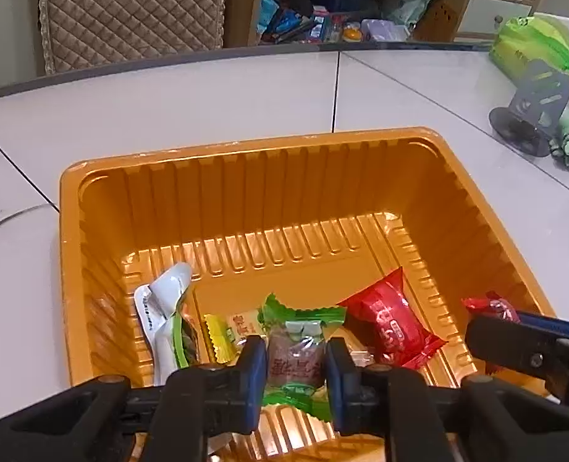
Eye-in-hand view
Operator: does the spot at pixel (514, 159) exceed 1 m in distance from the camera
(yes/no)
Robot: no
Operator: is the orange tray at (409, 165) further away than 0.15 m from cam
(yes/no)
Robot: yes
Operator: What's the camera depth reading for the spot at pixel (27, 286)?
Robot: 0.282 m
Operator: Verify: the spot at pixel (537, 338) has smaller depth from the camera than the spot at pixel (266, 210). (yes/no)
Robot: yes
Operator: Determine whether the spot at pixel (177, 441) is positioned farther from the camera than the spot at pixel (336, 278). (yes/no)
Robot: no
